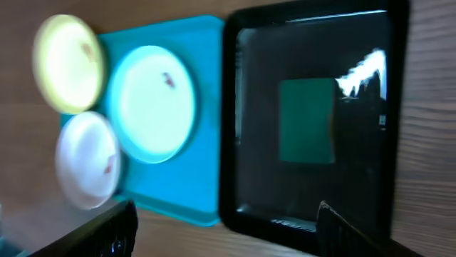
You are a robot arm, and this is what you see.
Pushing it toward the image centre, which direction does the sponge seen at [306, 122] go: left or right?
left
To slide the sponge seen at [306, 122] away from the centre of the photo, which side of it should you push on, left or right?
left
